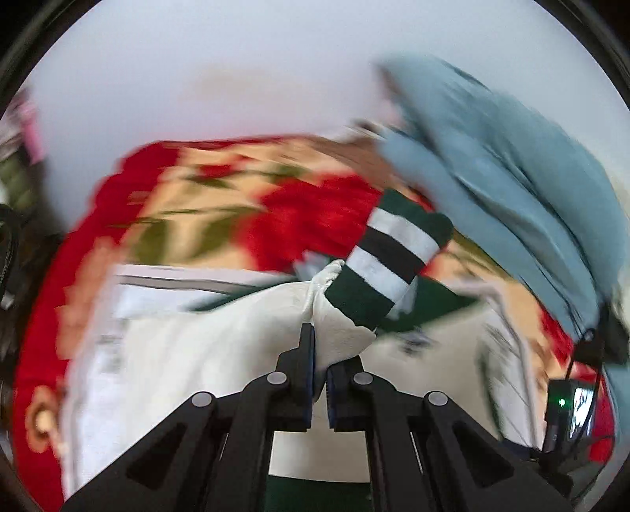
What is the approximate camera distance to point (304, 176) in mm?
604

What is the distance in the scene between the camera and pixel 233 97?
66.7cm

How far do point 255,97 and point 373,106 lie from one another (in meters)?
0.430

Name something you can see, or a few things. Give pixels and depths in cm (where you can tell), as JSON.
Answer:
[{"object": "red floral cloth", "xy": [221, 205], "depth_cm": 50.8}, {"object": "green light", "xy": [562, 401]}, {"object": "blue-grey garment", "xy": [492, 166], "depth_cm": 43.3}]

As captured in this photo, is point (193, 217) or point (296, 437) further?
point (193, 217)

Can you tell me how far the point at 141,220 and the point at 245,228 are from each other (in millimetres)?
283

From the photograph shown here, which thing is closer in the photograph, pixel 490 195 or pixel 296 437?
pixel 296 437

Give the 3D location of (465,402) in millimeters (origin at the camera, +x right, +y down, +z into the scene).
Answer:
(210, 189, 255)

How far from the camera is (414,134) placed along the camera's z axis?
577 mm

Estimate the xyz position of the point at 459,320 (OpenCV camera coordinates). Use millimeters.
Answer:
(238, 86, 345)

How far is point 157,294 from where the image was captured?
344 millimetres

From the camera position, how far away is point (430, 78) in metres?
0.463

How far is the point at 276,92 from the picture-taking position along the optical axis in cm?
67.9

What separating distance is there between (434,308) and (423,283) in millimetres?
47

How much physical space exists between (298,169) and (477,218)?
0.476 metres

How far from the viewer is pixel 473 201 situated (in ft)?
1.549

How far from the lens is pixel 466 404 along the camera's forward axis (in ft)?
0.829
